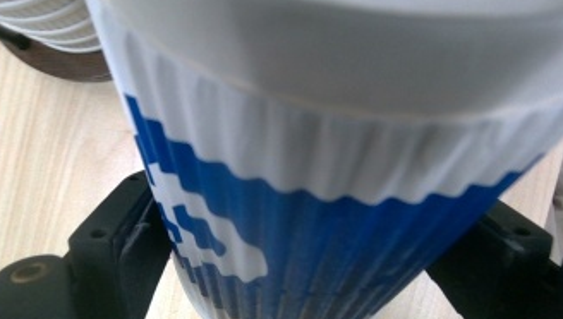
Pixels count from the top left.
d(the blue-and-white ribbed wall at column 278, row 261, the spot at pixel column 6, row 234): 20.3 cm
estimated depth of the blue-and-white ribbed wall at column 278, row 261: 6.2 cm
farther from viewpoint the spot at pixel column 62, row 59 vs the spot at pixel column 213, row 139: The spot at pixel column 62, row 59
the spot at pixel column 35, row 112 distance to camera: 19.5 cm
distance camera to the spot at pixel column 515, row 288: 6.2 cm
closer: the spot at pixel column 26, row 177 or the spot at pixel column 512, row 254: The spot at pixel column 512, row 254
camera range to the spot at pixel column 6, row 234: 19.4 cm
